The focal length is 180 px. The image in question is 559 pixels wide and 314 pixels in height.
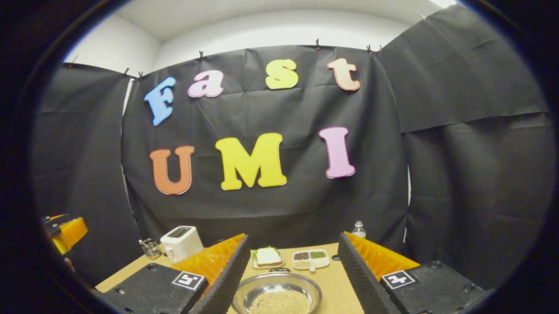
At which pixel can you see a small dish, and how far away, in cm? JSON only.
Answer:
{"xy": [267, 257], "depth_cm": 65.0}

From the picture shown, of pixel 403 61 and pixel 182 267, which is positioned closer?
pixel 182 267

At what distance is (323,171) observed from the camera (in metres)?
0.914

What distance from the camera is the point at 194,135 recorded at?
932mm

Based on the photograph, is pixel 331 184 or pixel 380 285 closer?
pixel 380 285

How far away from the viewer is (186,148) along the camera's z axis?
0.919 metres

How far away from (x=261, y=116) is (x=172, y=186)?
68.2 cm

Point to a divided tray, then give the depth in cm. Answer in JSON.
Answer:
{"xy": [310, 258], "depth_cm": 64.0}

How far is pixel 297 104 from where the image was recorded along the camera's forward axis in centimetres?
96.7

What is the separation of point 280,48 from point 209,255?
4.224 ft

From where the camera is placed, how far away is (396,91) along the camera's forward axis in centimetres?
84.8

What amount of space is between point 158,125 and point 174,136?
0.150 m

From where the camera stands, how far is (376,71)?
36.32 inches

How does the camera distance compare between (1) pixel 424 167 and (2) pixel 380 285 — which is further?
(1) pixel 424 167

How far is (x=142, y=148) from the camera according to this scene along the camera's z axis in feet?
2.721

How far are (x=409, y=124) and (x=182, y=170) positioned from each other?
1.321 m

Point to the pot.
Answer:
(276, 302)

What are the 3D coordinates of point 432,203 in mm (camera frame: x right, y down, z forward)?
(784, 261, 634)

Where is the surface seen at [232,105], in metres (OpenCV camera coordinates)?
(-0.274, -0.338, 0.972)

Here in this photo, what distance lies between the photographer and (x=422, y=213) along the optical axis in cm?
69.5
